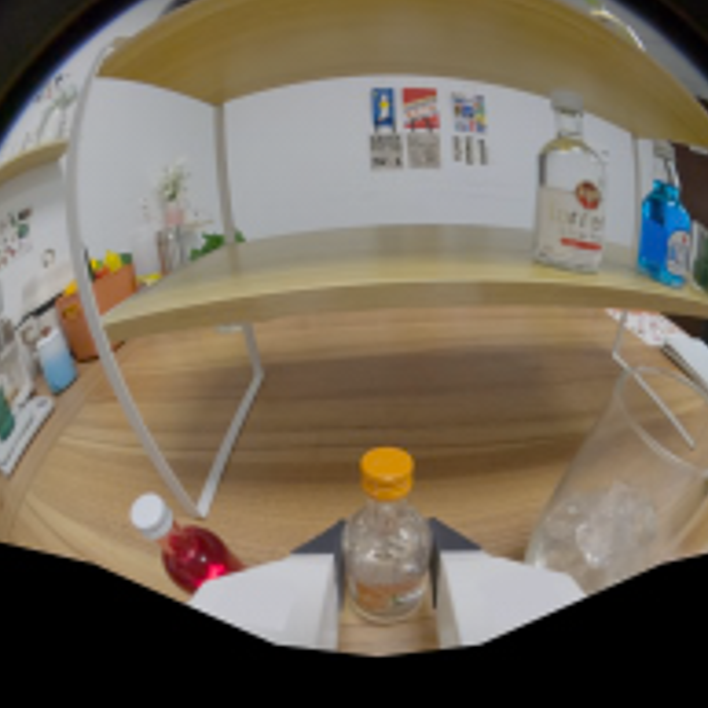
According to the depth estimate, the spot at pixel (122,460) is 252 mm from the camera.
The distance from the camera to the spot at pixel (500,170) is 1568 mm.
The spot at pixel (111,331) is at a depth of 124 mm.
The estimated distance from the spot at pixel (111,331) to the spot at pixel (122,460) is 212 mm.
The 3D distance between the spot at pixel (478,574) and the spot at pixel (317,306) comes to 105 mm.
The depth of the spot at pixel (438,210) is 1729 mm.
